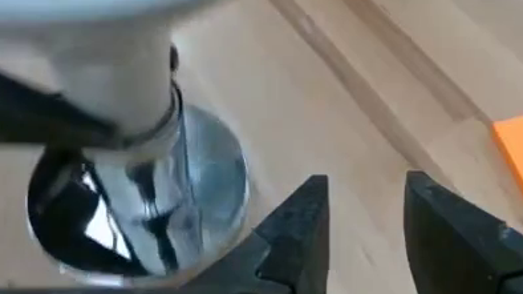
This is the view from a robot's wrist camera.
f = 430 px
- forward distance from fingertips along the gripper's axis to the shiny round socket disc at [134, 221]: 3.3 in.
